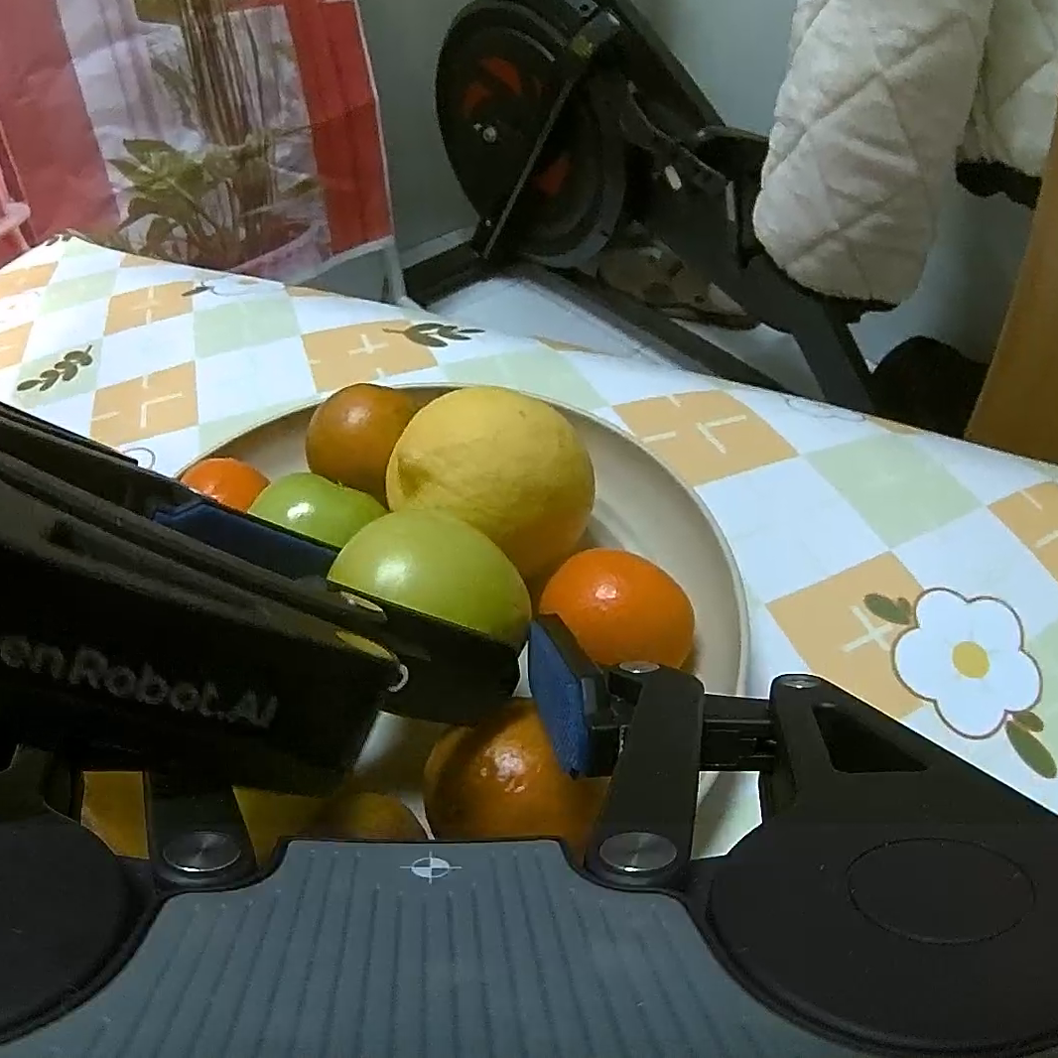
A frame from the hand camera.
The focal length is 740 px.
- Hey, which is nearer the camera, the small yellow fruit located at (485, 455) or the beige plate?
A. the small yellow fruit B. the beige plate
- A
- Give the true size of the green fruit located at (431, 563) along its longest axis.
A. 10.7 cm B. 2.3 cm C. 6.4 cm D. 3.8 cm
- D
- I'd like the distance from the camera to the orange located at (617, 602).
A. 18.1 cm B. 11.2 cm
- A
